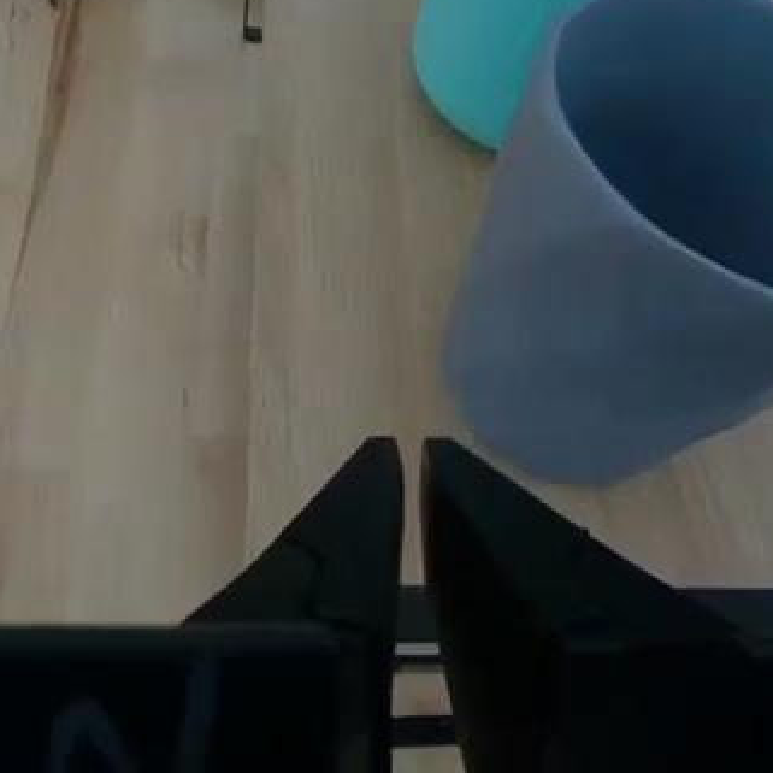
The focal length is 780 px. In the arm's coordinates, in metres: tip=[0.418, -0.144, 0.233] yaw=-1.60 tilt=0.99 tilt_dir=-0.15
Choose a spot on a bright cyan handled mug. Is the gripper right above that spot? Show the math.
Bright cyan handled mug: at (497, 27)
Where the gripper would land: (261, 754)
Gap right in the image ≈ 0.040 m
Gap up in the image ≈ 0.167 m
Image right, in the arm's axes = (cos(yaw), sin(yaw)) = (cos(-1.60), sin(-1.60)) = (-0.029, -1.000)
Image up, in the arm's axes = (-sin(yaw), cos(yaw)) = (1.000, -0.029)
Move = gap right × image right + gap up × image up = 0.040 × (-0.029, -1.000) + 0.167 × (1.000, -0.029) = (0.166, -0.045) m
Goal = tip + move = (0.418, -0.144) + (0.166, -0.045) = (0.584, -0.189) m
Length of the move = √(0.166² + (-0.045)²) = 0.172 m
Lined up (within 0.02 m)? 0.172 ≥ 0.02, so no
